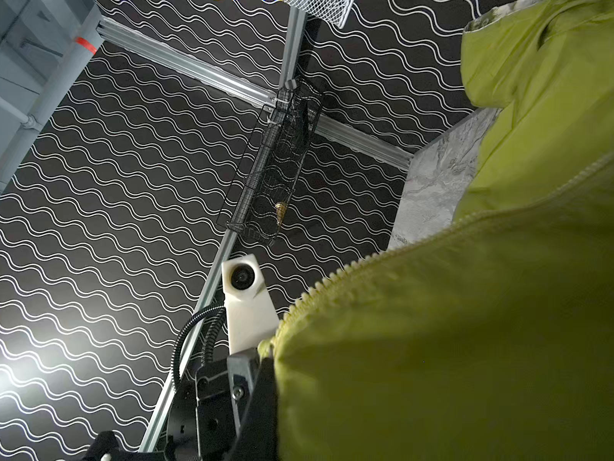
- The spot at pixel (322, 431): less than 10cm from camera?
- Yes
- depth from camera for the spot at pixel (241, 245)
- 66.4cm
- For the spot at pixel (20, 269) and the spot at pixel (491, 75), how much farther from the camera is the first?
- 9.9cm
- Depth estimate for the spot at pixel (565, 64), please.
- 28.1cm
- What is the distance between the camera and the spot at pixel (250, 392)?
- 15.6cm
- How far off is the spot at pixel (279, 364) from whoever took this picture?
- 8.6cm
